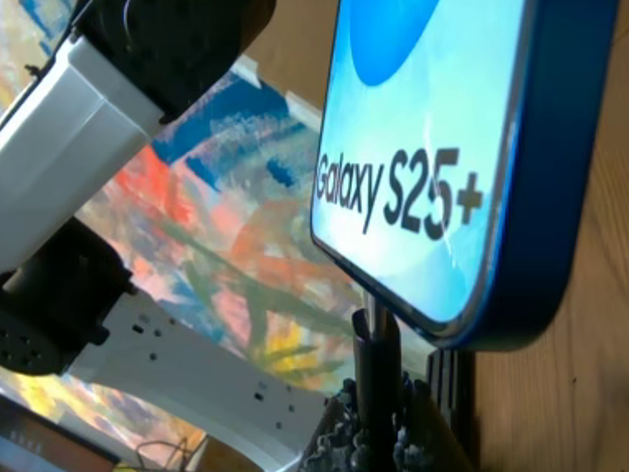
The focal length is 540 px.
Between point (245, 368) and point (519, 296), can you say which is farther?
point (245, 368)

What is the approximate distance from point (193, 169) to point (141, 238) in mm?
246

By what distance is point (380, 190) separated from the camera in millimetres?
64

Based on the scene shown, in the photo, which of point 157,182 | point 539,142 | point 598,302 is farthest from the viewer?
point 157,182

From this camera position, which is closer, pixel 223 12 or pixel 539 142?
pixel 539 142

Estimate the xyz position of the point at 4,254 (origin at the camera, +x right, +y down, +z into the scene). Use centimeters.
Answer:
(-18.0, 1.1, 32.9)

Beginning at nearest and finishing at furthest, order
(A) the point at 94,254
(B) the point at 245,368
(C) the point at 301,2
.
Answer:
(A) the point at 94,254 → (B) the point at 245,368 → (C) the point at 301,2

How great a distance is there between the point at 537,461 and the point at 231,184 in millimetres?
768

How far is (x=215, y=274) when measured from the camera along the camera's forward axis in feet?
4.002

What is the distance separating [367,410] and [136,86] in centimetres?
18.6

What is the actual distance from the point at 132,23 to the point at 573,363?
0.435 metres

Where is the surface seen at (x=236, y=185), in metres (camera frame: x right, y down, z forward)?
(-0.147, -0.098, 1.056)

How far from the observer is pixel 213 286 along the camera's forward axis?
48.96 inches

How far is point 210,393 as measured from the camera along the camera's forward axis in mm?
416

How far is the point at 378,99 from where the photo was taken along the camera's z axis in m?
0.069

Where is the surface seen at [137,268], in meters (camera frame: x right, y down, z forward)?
(-0.398, 0.073, 1.262)

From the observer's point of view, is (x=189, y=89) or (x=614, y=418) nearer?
(x=189, y=89)

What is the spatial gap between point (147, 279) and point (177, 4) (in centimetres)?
113.7

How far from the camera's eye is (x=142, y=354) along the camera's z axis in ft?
1.325

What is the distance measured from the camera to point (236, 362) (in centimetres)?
43.4

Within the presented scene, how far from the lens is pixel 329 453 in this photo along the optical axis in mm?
73

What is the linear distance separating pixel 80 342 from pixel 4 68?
32.44 inches

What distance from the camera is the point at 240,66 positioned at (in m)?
0.901
